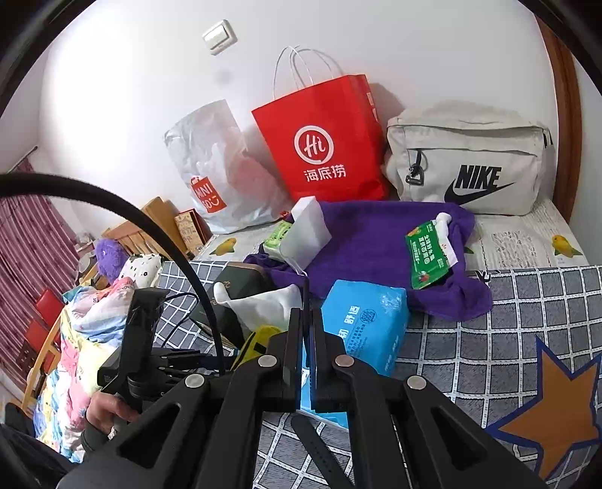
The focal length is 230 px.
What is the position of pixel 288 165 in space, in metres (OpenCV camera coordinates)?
(-0.041, -0.202, 0.490)

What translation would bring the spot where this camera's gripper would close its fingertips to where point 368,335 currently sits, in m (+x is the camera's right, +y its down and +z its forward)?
(0.057, 0.039, 0.073)

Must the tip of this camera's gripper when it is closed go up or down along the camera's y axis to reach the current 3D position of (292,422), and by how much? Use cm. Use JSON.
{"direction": "down", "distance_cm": 14.5}

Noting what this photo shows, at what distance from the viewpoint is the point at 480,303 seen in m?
0.217

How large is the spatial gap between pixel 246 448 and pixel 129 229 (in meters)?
1.538

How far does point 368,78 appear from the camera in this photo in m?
0.382

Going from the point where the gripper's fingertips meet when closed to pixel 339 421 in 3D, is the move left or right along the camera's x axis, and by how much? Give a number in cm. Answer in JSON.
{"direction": "right", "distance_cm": 2.6}

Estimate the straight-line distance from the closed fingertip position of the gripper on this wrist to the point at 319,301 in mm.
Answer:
207

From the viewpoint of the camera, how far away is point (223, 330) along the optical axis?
0.286 m

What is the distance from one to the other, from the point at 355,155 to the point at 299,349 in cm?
40.3

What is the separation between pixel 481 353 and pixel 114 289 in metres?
1.497

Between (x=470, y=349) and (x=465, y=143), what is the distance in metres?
0.322

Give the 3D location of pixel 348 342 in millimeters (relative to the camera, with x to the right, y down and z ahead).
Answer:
(39, 82, 205)

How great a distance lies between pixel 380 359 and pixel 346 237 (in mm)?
268

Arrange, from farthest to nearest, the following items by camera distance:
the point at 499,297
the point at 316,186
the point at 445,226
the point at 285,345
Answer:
the point at 316,186 → the point at 445,226 → the point at 499,297 → the point at 285,345

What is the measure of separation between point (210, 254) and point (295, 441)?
494 millimetres

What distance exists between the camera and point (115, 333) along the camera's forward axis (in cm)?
77.7

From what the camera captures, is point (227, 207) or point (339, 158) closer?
point (339, 158)

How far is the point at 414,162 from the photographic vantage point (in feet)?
1.175

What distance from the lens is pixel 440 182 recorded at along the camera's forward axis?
33.7 cm

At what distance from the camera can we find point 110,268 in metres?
1.363

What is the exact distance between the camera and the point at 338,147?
40.8 cm

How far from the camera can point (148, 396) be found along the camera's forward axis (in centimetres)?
14.4

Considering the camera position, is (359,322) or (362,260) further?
(362,260)

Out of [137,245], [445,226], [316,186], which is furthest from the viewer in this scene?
[137,245]

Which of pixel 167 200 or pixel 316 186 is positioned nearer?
pixel 316 186

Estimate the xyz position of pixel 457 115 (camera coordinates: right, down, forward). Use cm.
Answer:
(27.1, -25.2, 29.3)
